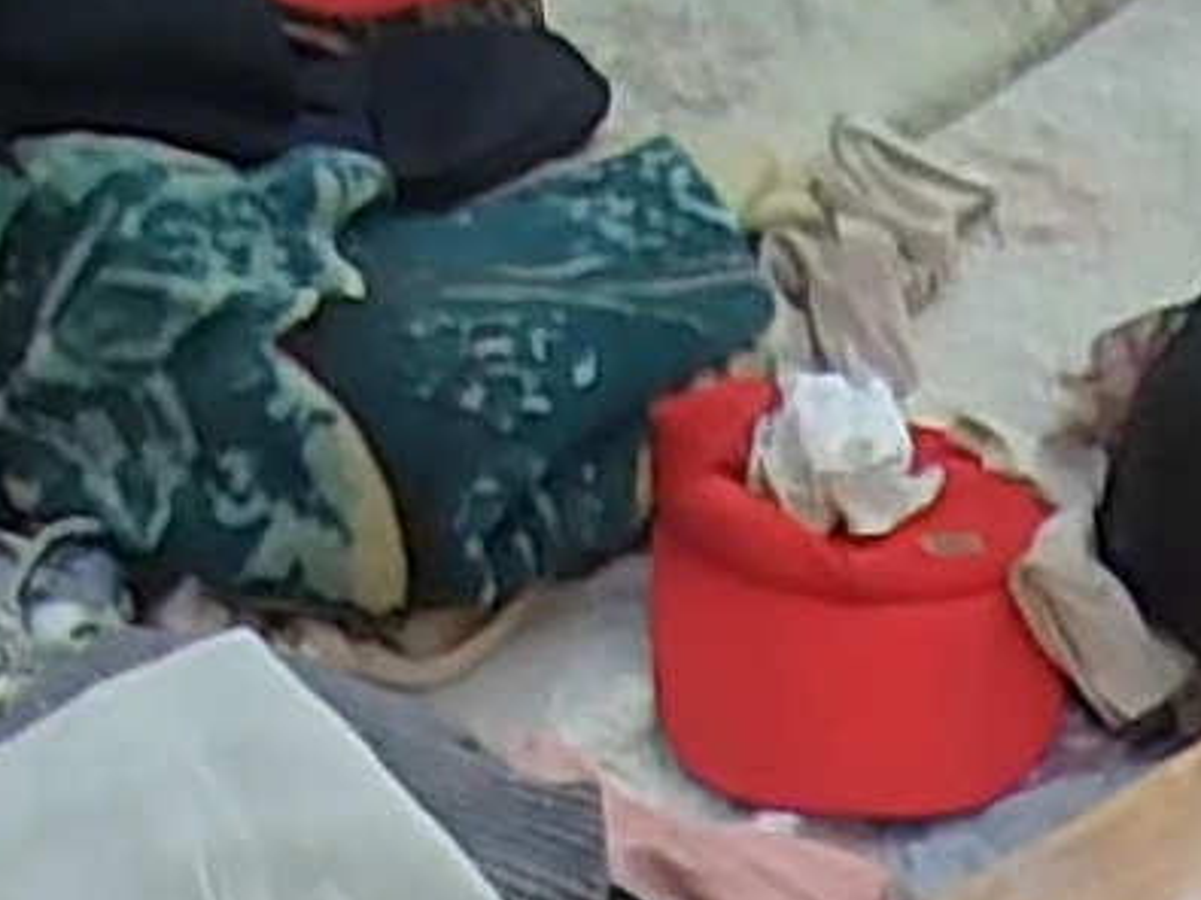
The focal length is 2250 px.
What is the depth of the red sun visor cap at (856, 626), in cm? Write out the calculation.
Edge pixels: (768, 380), (768, 813)
Physical span ~ 19.5 cm
Span in pixels = 813 - 380 = 433 px
Depth = focal length * physical span / span in pixels = 2250 * 19.5 / 433 = 101.3 cm
